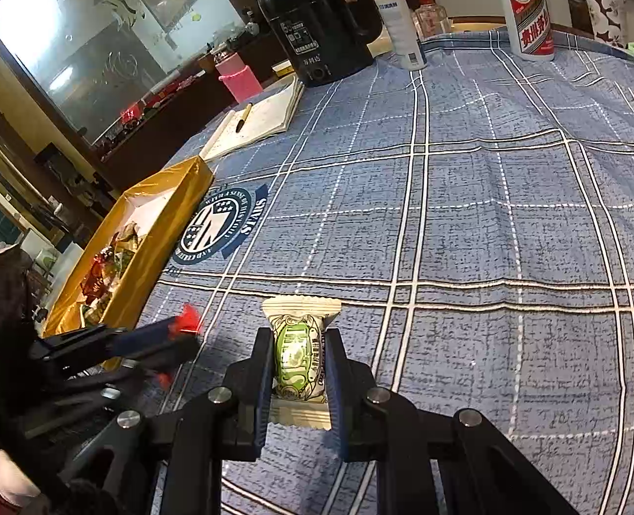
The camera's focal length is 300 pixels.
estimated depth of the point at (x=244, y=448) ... 63 mm
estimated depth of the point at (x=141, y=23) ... 1020 mm
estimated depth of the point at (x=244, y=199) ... 338 mm
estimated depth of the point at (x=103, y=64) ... 1001 mm
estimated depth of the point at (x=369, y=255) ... 215 mm
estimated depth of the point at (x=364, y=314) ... 188 mm
